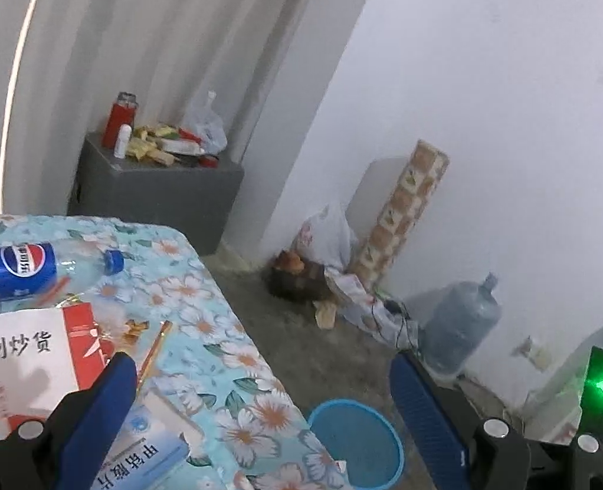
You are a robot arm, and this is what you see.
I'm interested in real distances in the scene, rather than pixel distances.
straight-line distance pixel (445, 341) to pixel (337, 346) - 0.49 m
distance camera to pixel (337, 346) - 1.36 m
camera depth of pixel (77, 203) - 1.12 m
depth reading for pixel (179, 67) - 1.24 m
